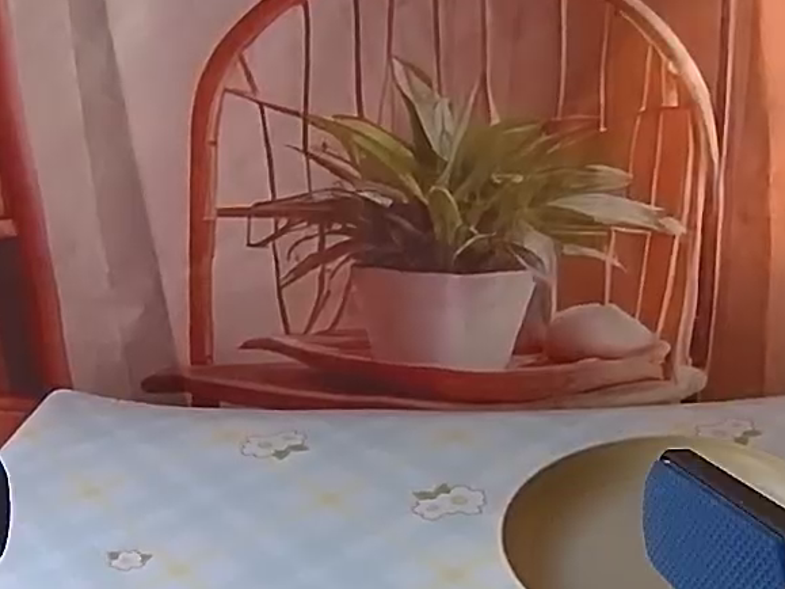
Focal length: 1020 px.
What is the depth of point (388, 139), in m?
0.74
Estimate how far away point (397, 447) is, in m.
0.66
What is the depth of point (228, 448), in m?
0.67
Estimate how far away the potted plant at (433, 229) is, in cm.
79.4
